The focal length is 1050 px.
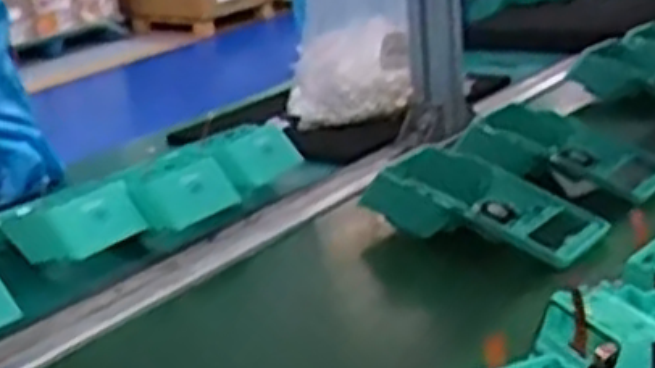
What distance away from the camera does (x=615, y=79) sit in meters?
1.205

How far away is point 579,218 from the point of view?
804mm

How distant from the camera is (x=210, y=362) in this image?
0.814 m

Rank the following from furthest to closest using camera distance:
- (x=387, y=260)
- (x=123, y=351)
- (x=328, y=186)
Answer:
(x=328, y=186) → (x=387, y=260) → (x=123, y=351)

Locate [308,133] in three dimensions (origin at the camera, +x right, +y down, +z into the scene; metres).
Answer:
(-0.021, -0.057, 1.168)

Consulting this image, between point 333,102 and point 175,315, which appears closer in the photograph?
point 175,315

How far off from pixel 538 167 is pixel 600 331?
348mm

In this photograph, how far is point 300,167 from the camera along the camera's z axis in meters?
0.978

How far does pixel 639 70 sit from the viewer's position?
1210mm

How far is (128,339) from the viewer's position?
79.0cm

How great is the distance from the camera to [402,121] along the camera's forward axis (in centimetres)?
112.9

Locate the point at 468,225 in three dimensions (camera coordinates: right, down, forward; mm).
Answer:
(110, 32, 822)

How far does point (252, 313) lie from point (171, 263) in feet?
0.253

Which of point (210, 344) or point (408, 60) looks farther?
point (408, 60)

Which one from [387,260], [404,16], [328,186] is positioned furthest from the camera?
[404,16]

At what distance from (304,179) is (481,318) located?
234 millimetres

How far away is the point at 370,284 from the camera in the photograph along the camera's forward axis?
87.5cm

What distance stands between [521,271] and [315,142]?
0.418 meters

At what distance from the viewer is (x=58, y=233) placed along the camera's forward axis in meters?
0.791

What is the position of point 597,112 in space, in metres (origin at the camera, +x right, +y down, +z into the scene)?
(0.309, -0.082, 1.209)

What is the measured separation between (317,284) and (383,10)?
0.380 metres

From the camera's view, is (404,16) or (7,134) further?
(404,16)

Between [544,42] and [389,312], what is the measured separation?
0.955 metres
